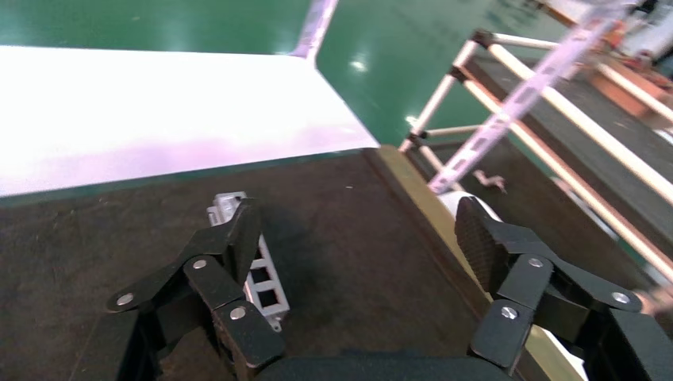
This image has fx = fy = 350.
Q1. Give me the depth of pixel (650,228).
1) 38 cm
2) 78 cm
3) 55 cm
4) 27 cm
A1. 2)

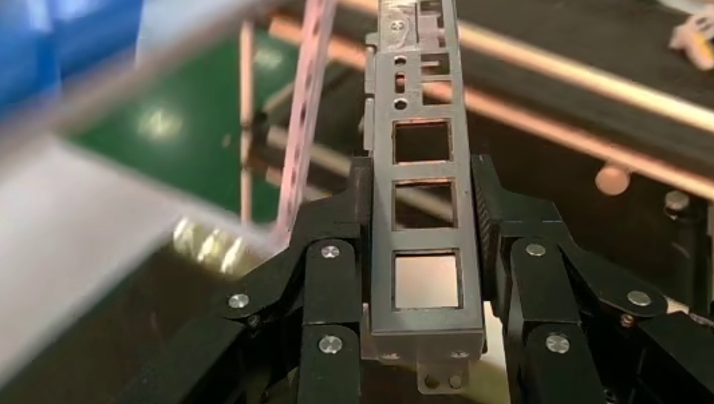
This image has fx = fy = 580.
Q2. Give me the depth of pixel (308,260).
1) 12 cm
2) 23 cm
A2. 1)

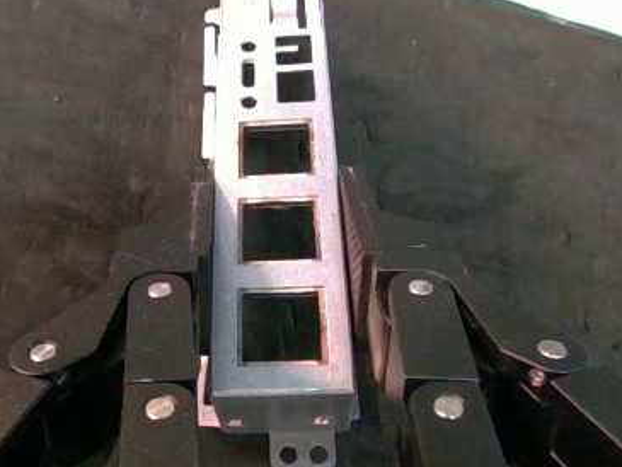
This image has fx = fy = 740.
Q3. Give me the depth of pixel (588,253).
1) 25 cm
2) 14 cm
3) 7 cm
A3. 1)

